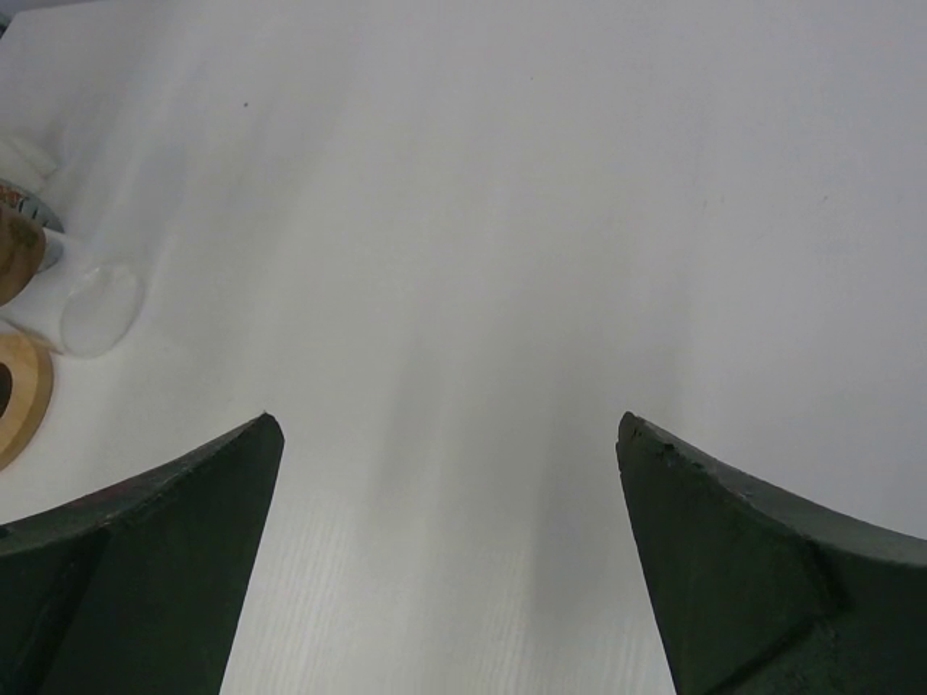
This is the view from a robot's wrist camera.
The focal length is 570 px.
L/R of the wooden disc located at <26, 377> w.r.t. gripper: left
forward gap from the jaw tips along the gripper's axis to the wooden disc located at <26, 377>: 18.6 centimeters
